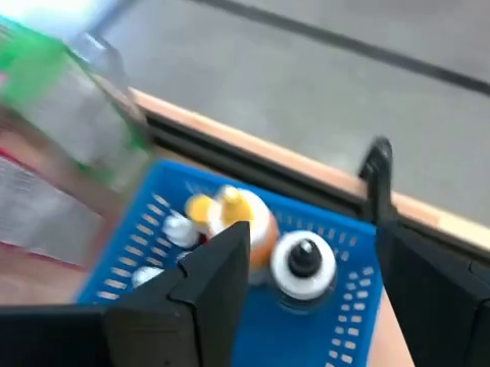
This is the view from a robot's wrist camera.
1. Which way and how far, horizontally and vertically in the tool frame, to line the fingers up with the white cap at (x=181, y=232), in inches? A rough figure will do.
You'd move 3 in left and 2 in down.
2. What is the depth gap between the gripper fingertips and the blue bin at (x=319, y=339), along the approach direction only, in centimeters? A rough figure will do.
7 cm.
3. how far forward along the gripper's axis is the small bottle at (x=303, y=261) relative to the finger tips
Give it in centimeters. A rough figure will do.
4 cm ahead.
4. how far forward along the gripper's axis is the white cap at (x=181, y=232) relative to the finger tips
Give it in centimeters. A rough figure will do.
Roughly 9 cm.
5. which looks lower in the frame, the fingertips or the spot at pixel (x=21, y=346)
The spot at pixel (x=21, y=346) is lower in the frame.
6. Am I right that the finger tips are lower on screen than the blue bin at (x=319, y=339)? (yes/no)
No.
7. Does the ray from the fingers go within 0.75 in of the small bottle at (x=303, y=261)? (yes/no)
no
